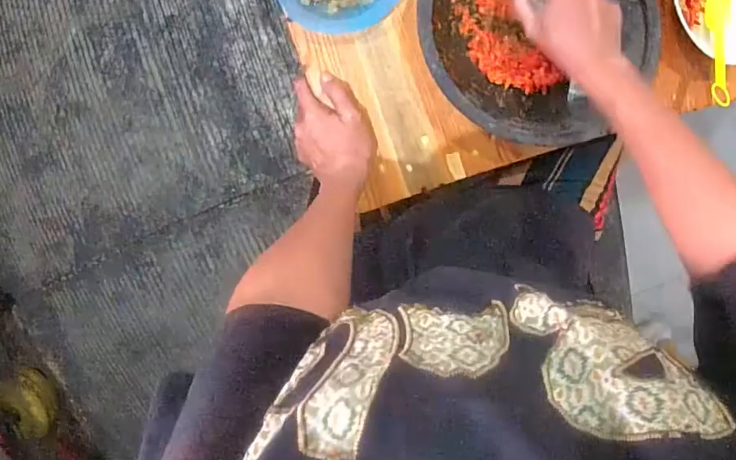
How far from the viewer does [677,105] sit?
1.686 feet

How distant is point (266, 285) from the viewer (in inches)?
12.25

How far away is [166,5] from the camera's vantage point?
3.689 ft

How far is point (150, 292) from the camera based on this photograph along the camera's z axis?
137.5cm

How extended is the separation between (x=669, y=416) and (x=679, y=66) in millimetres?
521

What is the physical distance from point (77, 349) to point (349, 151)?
138.6 cm

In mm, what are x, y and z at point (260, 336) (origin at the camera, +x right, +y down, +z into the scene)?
(-61, 58, 270)

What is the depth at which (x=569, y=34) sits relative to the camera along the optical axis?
1.255 ft

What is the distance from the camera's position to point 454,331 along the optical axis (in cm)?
22.7

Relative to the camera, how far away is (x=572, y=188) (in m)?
0.571

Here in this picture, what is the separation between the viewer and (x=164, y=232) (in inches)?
52.48

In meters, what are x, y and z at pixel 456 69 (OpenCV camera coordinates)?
(0.082, -0.160, 0.467)

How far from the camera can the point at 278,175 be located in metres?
1.294

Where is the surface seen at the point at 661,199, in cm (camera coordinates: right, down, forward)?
(20.1, -2.6, 30.1)
